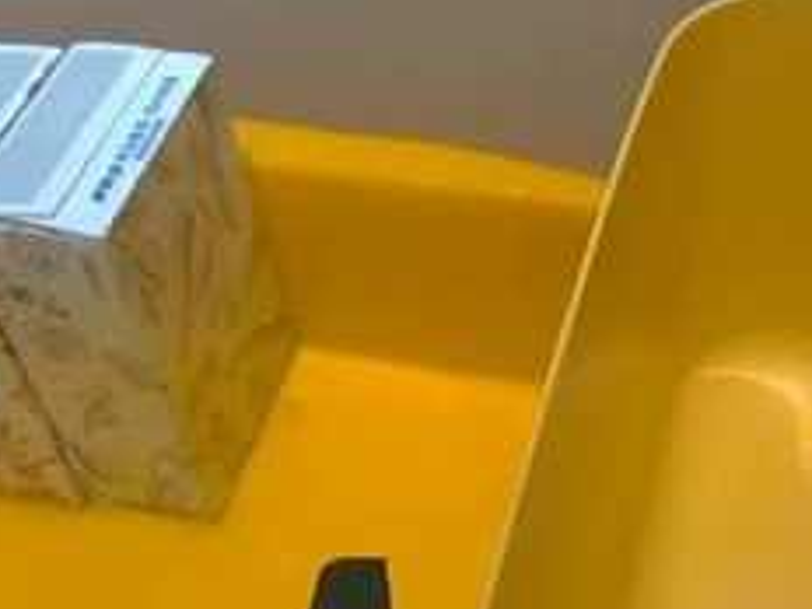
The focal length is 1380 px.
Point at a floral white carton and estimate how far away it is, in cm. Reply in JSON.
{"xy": [110, 232], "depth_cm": 27.2}
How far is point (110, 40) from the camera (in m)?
0.375
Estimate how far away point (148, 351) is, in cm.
29.6
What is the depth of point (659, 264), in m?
0.320
